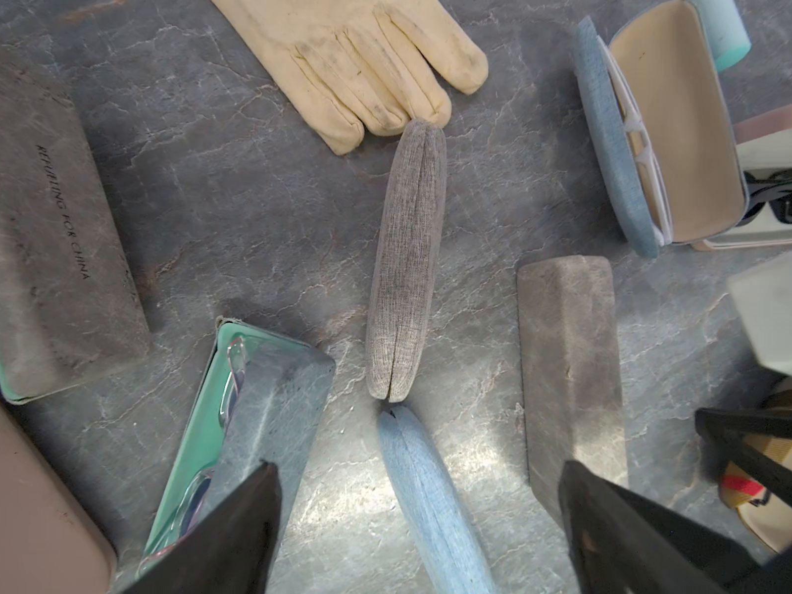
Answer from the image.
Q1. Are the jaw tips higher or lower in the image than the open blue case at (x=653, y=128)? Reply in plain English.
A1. The jaw tips are lower in the image.

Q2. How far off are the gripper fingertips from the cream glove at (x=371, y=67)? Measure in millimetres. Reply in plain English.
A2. Distance from the claw tips to the cream glove at (x=371, y=67) is estimated at 242 mm.

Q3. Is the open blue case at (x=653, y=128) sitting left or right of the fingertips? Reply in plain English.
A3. In this image, the open blue case at (x=653, y=128) sits on the gripper's right.

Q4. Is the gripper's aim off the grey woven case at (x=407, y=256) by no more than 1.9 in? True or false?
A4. True

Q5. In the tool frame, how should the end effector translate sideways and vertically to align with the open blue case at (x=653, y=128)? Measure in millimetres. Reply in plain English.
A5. To center the open blue case at (x=653, y=128) on the tool axis, the gripper moves 175 mm right and 78 mm up.

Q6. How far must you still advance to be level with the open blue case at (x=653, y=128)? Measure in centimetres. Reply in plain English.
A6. The gripper's remaining advance to be level with the open blue case at (x=653, y=128) is 20.3 cm.

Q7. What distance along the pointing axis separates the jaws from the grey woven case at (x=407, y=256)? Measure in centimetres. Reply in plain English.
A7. The fingertips would draw even with the grey woven case at (x=407, y=256) after a forward move of 10.9 cm.

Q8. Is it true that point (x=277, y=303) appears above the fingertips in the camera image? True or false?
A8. True.

